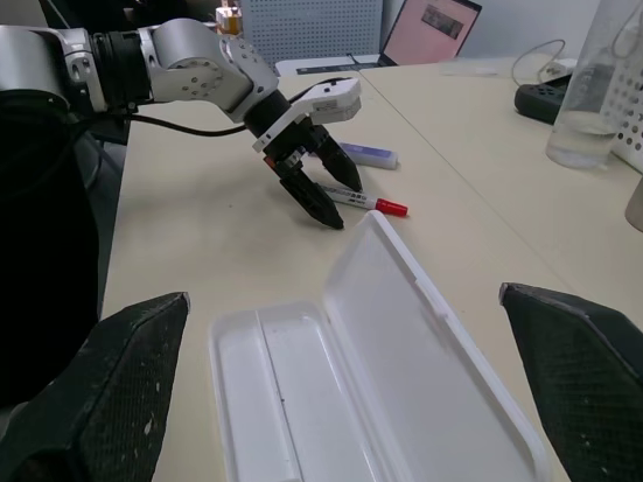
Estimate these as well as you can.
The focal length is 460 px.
**Looking at this photo, is the surface at (277,354) or the surface at (231,255) farther from where the picture was taken?**
The surface at (231,255)

**Tell me which of the surface at (430,438) and the surface at (167,218) is more distant from the lens.**
The surface at (167,218)

**is the camera less than 20 cm away from the surface at (207,428)
Answer yes or no.**
No

